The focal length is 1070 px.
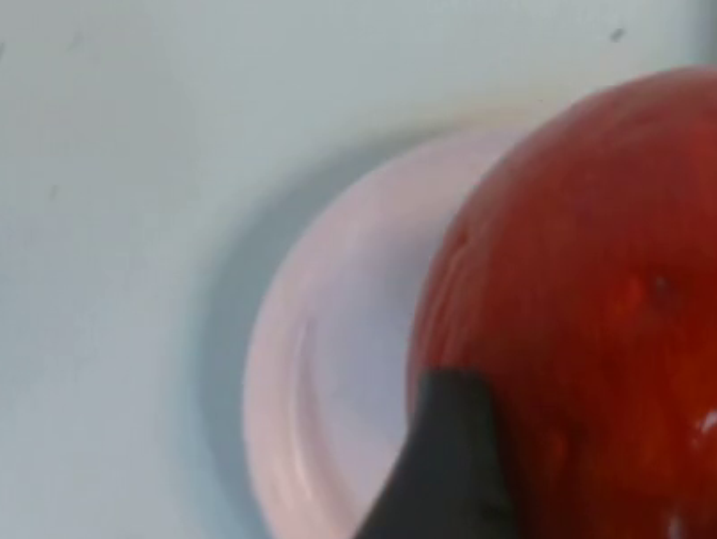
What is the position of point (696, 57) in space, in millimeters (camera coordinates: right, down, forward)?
(106, -66, 333)

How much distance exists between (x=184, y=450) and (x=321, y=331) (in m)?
0.065

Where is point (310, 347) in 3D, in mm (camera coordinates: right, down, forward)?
(-16, 26, 357)

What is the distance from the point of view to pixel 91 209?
0.377 m

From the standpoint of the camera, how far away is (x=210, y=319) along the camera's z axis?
1.213ft

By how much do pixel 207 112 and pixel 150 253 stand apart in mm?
53

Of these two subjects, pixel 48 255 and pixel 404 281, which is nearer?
pixel 404 281

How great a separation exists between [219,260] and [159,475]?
0.254ft

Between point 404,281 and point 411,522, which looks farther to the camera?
point 404,281

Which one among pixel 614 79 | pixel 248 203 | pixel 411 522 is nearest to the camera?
pixel 411 522

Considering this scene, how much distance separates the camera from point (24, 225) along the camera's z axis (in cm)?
38.2

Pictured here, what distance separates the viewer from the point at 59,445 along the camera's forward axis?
1.257ft

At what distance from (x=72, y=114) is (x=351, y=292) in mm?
118

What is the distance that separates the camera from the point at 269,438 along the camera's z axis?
35.2 centimetres

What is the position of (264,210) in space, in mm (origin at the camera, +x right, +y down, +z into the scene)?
(-32, -20, 364)

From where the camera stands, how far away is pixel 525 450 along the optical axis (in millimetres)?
94

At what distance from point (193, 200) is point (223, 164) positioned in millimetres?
16

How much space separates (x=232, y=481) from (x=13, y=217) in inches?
4.75

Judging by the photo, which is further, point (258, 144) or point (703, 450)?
point (258, 144)

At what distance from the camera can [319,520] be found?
356 mm

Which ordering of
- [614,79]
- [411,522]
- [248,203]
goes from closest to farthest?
1. [411,522]
2. [614,79]
3. [248,203]

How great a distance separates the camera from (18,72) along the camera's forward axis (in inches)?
14.98

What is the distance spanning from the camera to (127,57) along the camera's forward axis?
0.372 metres
